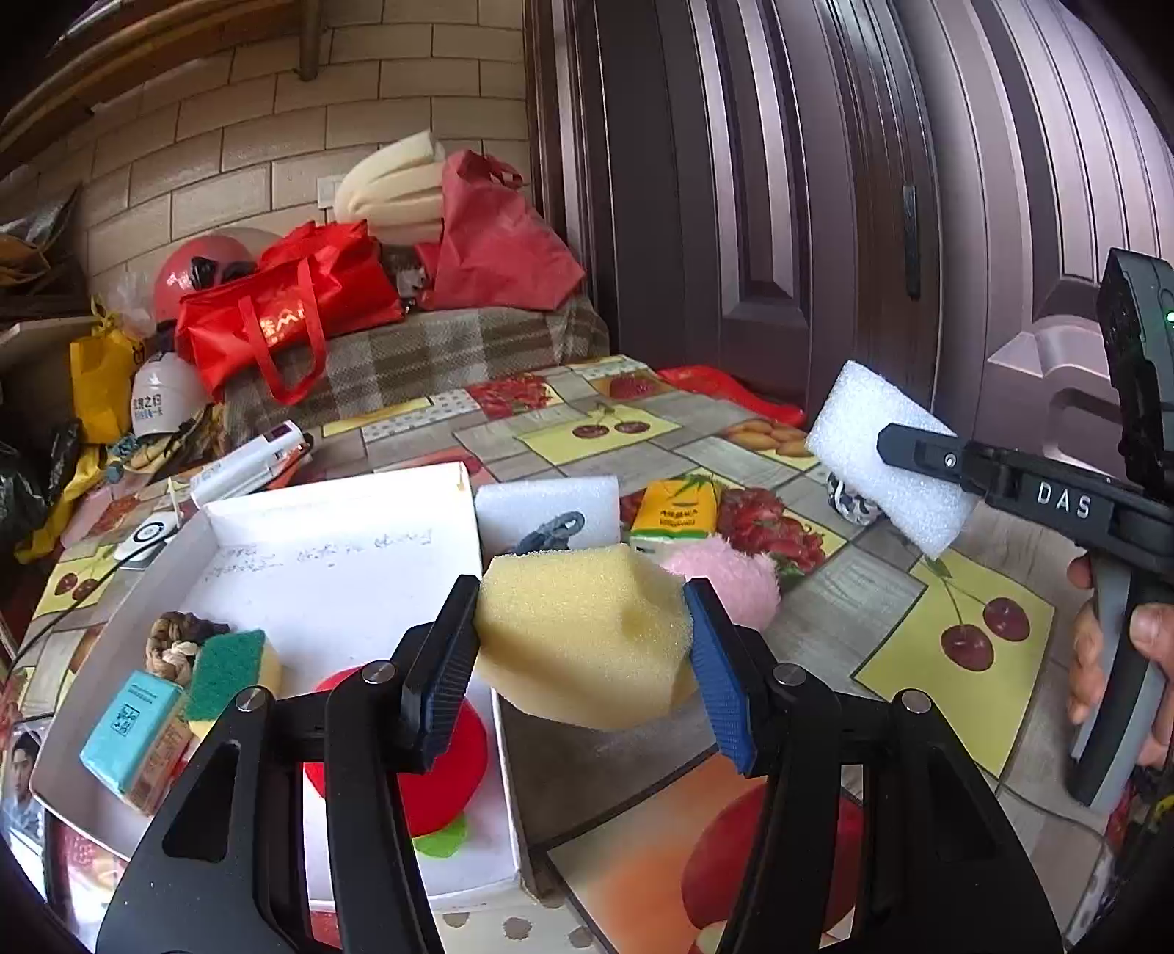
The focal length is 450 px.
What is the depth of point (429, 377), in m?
0.742
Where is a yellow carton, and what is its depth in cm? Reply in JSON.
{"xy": [676, 507], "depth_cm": 28.4}
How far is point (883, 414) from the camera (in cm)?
16.8
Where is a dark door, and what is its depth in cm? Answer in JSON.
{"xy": [771, 184], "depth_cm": 63.2}
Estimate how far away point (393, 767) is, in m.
0.060
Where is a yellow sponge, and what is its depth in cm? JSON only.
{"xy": [588, 632], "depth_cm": 9.6}
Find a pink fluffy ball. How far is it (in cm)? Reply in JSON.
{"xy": [734, 580], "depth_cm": 19.5}
